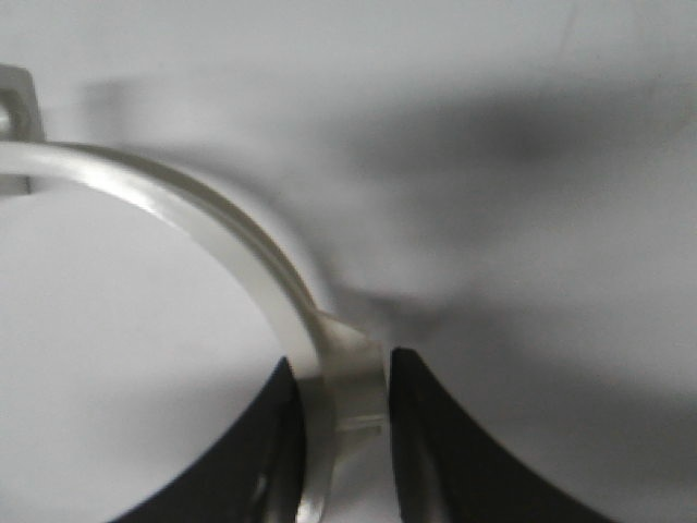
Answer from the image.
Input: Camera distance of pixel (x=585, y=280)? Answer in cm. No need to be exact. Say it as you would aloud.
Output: Thirteen centimetres.
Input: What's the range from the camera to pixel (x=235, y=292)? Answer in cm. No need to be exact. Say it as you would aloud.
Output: Fourteen centimetres.
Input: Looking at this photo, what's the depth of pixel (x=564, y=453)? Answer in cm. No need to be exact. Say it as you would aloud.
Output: Fourteen centimetres.
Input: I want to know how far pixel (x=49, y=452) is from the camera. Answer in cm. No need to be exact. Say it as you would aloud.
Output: Fifteen centimetres.
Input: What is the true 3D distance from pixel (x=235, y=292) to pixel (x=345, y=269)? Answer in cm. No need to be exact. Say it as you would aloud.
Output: Three centimetres.
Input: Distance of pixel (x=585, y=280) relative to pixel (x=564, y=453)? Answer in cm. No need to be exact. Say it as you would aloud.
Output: Five centimetres.
